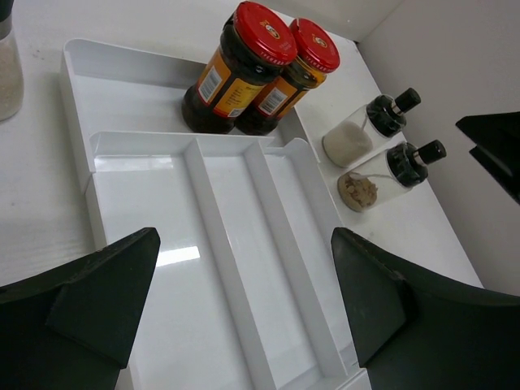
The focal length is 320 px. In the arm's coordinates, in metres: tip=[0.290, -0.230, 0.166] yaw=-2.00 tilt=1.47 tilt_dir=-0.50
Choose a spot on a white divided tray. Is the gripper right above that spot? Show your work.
White divided tray: at (244, 312)
Going straight down, the gripper lands at: (145, 302)
Offset right in the picture ≈ 0.081 m
Offset up in the picture ≈ -0.002 m
Picture right, in the arm's axes = (cos(yaw), sin(yaw)) = (cos(-2.00), sin(-2.00)) = (-0.416, -0.909)
Picture up, in the arm's axes = (-sin(yaw), cos(yaw)) = (0.909, -0.416)
Move = offset right * picture right + offset up * picture up = 0.081 * (-0.416, -0.909) + (-0.002) * (0.909, -0.416) = (-0.036, -0.073) m
Goal = tip + move = (0.290, -0.230) + (-0.036, -0.073) = (0.254, -0.303) m
Distance to move = sqrt((-0.036)^2 + (-0.073)^2) = 0.081 m
Lined up (within 0.02 m)? 0.081 >= 0.02, so no
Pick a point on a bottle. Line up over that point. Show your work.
Bottle: at (379, 119)
Going straight down, the gripper lands at: (145, 302)
Offset right in the picture ≈ 0.240 m
Offset up in the picture ≈ 0.254 m
Picture right, in the arm's axes = (cos(yaw), sin(yaw)) = (cos(-2.00), sin(-2.00)) = (-0.416, -0.909)
Picture up, in the arm's axes = (-sin(yaw), cos(yaw)) = (0.909, -0.416)
Move = offset right * picture right + offset up * picture up = 0.240 * (-0.416, -0.909) + 0.254 * (0.909, -0.416) = (0.131, -0.324) m
Goal = tip + move = (0.290, -0.230) + (0.131, -0.324) = (0.421, -0.554) m
Distance to move = sqrt(0.131^2 + (-0.324)^2) = 0.349 m
Lined up to begin with (within 0.02 m)? 0.349 >= 0.02, so no
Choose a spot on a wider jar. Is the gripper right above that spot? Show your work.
Wider jar: at (257, 46)
Going straight down, the gripper lands at: (145, 302)
Offset right in the picture ≈ 0.017 m
Offset up in the picture ≈ 0.182 m
Picture right, in the arm's axes = (cos(yaw), sin(yaw)) = (cos(-2.00), sin(-2.00)) = (-0.416, -0.909)
Picture up, in the arm's axes = (-sin(yaw), cos(yaw)) = (0.909, -0.416)
Move = offset right * picture right + offset up * picture up = 0.017 * (-0.416, -0.909) + 0.182 * (0.909, -0.416) = (0.158, -0.091) m
Goal = tip + move = (0.290, -0.230) + (0.158, -0.091) = (0.448, -0.321) m
Distance to move = sqrt(0.158^2 + (-0.091)^2) = 0.182 m
Lined up (within 0.02 m)? 0.182 >= 0.02, so no
